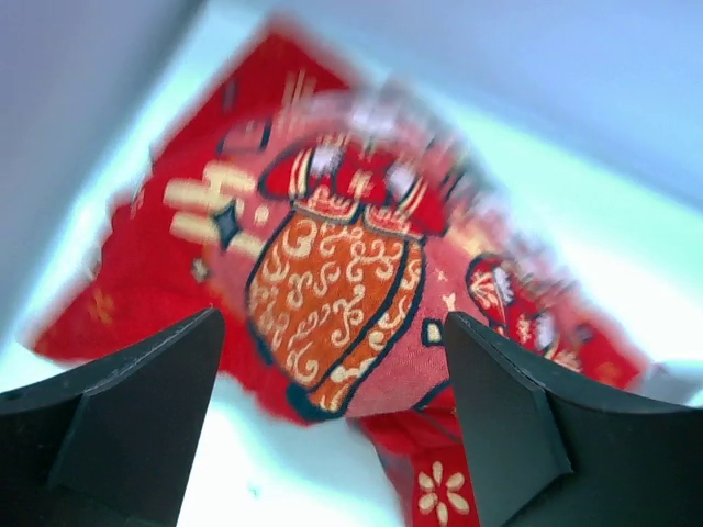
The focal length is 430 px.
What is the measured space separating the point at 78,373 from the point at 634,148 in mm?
737

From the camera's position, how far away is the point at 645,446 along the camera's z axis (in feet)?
0.161

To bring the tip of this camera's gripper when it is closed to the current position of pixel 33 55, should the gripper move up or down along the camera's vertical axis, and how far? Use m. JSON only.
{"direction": "up", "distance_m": 0.208}

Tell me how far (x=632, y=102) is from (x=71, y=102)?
2.193ft

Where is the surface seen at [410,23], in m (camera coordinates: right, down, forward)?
(0.082, -0.318, 0.548)

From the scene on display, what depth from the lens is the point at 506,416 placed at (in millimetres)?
90

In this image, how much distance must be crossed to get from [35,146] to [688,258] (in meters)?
0.854

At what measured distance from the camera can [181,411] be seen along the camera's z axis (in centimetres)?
11.4

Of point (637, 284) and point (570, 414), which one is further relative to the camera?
point (637, 284)

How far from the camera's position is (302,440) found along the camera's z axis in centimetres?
45.5

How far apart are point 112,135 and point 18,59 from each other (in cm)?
14.6

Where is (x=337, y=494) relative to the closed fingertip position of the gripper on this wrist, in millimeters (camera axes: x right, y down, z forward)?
(-4, 218, 298)

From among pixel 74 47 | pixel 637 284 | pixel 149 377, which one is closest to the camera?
pixel 149 377

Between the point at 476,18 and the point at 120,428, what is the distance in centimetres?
58.1

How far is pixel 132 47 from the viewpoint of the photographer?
515mm

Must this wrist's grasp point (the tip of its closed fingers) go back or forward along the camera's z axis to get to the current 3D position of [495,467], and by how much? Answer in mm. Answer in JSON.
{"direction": "back", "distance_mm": 52}

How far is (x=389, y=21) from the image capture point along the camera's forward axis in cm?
55.5

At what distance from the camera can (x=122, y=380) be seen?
0.280 ft

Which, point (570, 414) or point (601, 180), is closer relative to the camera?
point (570, 414)

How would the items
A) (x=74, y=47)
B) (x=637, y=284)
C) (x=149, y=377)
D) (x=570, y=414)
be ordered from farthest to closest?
(x=637, y=284), (x=74, y=47), (x=149, y=377), (x=570, y=414)

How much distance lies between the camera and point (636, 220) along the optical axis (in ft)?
2.082

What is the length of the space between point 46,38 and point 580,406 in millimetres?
500

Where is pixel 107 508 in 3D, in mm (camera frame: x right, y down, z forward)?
(-46, 46, 82)

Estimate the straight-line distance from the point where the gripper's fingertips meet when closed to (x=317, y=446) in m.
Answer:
0.352

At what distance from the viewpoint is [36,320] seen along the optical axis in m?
0.434

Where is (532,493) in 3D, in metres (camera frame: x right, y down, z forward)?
(0.034, 0.041, 0.078)
